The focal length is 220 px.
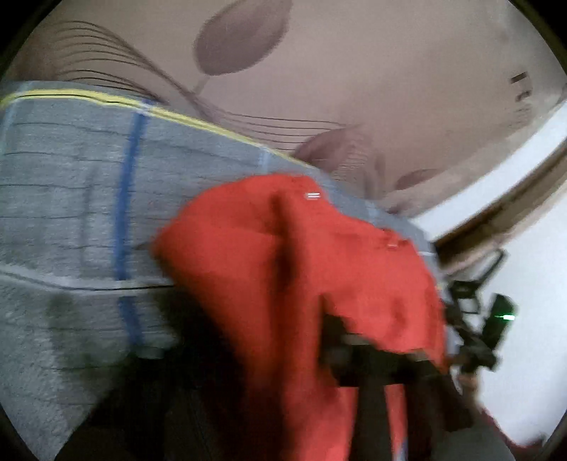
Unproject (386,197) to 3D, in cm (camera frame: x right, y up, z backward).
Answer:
(18.7, 6.9, -36.1)

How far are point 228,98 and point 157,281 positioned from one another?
0.157 metres

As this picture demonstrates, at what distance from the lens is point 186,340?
95 mm

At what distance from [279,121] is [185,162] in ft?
0.356

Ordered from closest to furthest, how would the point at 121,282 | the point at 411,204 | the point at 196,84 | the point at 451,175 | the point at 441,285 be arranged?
the point at 121,282
the point at 196,84
the point at 451,175
the point at 411,204
the point at 441,285

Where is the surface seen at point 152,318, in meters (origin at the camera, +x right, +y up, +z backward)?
(-0.065, -0.041, -0.088)

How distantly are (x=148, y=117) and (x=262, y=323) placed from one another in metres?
0.152

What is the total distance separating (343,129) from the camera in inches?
8.48

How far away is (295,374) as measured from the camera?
83mm

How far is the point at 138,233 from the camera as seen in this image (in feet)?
0.328

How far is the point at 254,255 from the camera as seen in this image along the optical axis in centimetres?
11.4

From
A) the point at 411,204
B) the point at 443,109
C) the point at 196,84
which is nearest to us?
the point at 196,84

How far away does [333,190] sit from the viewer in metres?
0.267

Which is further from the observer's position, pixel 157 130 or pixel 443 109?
pixel 443 109

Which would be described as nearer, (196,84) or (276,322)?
(276,322)

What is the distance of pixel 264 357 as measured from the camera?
8.9cm

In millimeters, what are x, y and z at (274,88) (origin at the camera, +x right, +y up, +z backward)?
(-8, 130, -161)

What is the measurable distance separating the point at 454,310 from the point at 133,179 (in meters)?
0.419

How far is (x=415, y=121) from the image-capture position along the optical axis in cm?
20.0

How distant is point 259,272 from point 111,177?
104 mm

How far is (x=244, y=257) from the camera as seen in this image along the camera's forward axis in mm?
109

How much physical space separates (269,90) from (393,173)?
229 mm

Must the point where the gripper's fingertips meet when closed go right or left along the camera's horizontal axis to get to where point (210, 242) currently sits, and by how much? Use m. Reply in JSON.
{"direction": "left", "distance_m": 0.036}

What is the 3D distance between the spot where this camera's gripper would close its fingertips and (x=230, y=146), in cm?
12.2

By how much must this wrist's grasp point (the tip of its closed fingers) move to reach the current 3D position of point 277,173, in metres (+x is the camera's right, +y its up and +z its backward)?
(-0.006, 0.094, -0.069)

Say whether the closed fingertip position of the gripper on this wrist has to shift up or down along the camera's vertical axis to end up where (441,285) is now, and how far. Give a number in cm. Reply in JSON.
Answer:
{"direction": "down", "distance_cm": 12.7}

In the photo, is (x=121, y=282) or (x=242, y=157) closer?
(x=121, y=282)
